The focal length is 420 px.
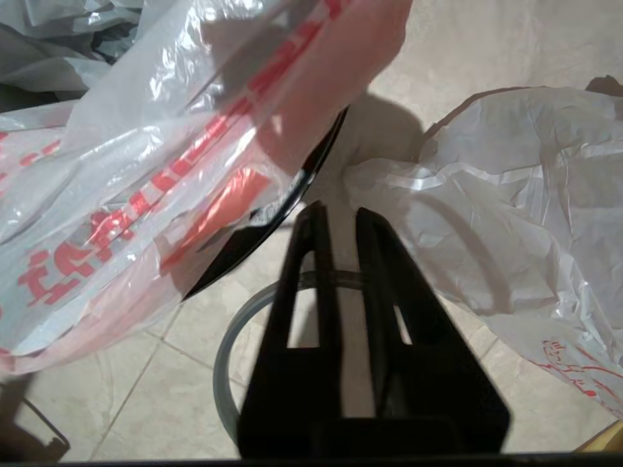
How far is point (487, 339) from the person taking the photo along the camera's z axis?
0.460 metres

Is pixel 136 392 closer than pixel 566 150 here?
No

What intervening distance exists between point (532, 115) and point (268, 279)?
0.283 m

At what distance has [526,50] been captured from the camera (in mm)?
381

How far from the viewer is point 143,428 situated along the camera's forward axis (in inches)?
19.18

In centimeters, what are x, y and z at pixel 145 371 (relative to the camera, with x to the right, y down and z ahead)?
(-18.7, 15.5, 46.9)

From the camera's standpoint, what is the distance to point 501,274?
28.0cm

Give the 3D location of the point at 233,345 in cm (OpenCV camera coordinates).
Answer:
(-8.5, 12.2, 45.8)

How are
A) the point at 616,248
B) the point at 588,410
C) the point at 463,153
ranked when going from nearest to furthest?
the point at 616,248
the point at 463,153
the point at 588,410

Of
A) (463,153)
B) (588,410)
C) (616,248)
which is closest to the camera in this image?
(616,248)

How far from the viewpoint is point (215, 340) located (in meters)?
0.457

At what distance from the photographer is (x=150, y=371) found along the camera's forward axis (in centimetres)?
46.9

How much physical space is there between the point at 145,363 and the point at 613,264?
1.456 feet

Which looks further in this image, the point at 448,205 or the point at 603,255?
the point at 448,205

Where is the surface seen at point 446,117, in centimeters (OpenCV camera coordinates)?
(12.7, -11.0, 39.5)

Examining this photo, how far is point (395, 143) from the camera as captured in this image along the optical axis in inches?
15.81

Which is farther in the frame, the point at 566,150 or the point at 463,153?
the point at 463,153

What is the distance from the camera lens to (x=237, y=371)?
1.527ft

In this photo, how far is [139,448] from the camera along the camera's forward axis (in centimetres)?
49.4

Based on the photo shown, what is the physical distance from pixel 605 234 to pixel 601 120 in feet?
0.260

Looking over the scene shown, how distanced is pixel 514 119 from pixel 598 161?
0.275 ft

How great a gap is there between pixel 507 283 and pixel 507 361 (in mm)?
234

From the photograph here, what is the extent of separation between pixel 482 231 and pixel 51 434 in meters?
0.529
